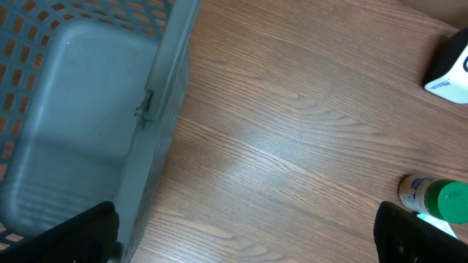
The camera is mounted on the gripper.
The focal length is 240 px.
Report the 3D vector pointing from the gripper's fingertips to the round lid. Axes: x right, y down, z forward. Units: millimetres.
(338, 69, 270)
